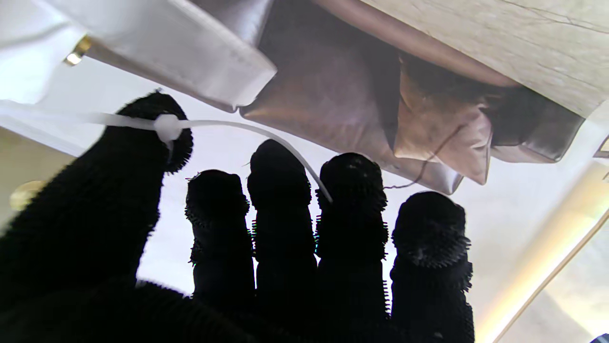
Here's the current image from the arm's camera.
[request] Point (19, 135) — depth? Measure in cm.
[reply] The camera sees point (19, 135) at a depth of 38.6 cm.
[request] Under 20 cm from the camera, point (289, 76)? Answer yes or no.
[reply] No
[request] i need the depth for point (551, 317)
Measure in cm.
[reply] Measured from the camera, point (551, 317) is 55.6 cm away.
